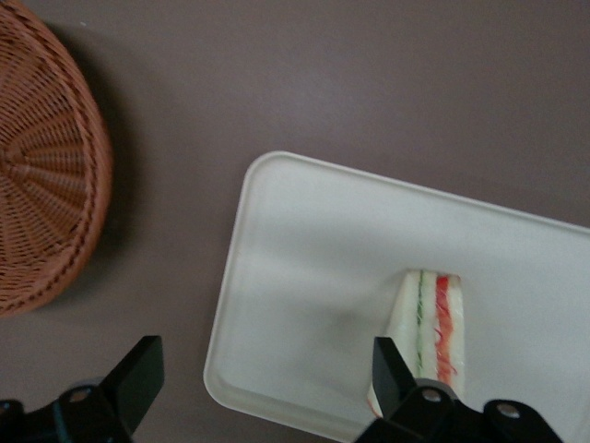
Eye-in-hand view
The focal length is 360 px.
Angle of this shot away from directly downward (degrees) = 11
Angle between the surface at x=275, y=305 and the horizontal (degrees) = 0
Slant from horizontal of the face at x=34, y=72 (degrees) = 5
